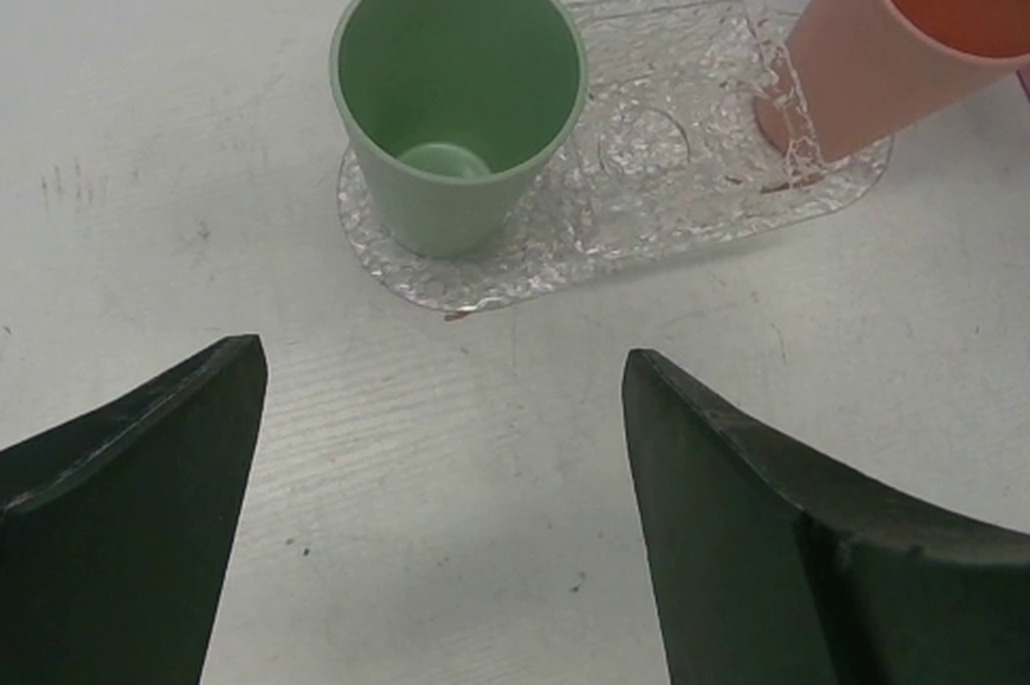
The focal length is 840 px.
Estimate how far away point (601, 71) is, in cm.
42.8
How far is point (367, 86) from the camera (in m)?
0.32
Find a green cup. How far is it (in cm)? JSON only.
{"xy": [456, 54], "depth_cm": 34.0}
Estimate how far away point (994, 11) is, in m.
0.35
